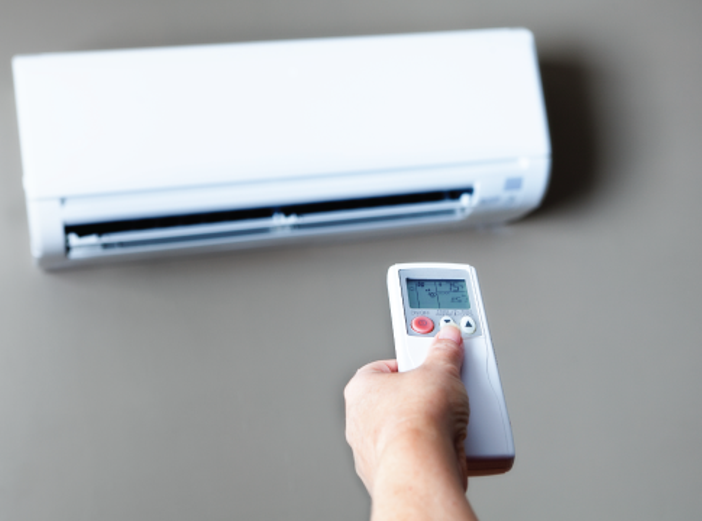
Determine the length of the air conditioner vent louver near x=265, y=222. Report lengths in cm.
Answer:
61
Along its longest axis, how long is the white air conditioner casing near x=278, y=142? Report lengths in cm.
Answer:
77
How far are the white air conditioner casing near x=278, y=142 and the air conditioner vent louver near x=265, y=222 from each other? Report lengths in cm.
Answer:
12
